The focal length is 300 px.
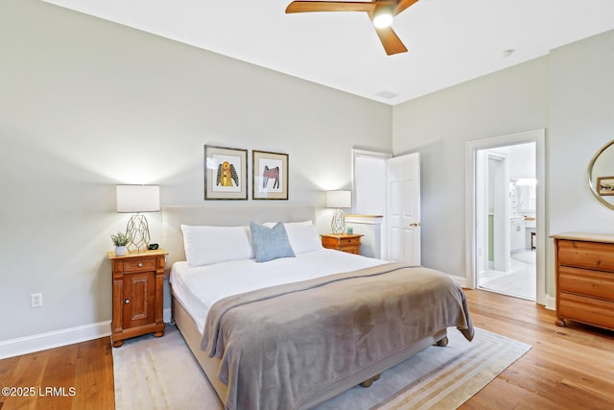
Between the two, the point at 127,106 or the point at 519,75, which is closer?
the point at 127,106

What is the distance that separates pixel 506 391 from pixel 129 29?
4.52m

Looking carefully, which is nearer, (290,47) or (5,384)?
(5,384)

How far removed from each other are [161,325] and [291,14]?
126 inches

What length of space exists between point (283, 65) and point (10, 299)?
369cm

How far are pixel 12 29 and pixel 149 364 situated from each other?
9.99ft

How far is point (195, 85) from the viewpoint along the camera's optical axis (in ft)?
11.2

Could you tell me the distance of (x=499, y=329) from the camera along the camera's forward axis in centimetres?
298

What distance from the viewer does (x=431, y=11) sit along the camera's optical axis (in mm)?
2727

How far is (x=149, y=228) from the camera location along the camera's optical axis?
316cm

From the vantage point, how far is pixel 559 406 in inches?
73.2

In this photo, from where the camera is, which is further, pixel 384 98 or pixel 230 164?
pixel 384 98

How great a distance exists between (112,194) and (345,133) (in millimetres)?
3344

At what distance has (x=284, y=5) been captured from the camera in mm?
2660

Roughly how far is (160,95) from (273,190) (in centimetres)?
171

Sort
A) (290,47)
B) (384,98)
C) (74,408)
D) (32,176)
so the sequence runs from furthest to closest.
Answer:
(384,98) > (290,47) > (32,176) > (74,408)

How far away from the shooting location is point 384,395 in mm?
1974

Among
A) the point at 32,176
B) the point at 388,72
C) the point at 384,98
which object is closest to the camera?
the point at 32,176

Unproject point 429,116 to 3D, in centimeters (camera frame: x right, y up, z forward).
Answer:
(201, 145, 486)

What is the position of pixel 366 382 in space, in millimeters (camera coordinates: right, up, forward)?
(413, -1221, 2039)

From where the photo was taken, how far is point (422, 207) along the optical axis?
4988 mm

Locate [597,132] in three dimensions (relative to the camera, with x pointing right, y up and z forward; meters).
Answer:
(3.09, 0.77, 3.16)

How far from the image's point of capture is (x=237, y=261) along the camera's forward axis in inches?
119
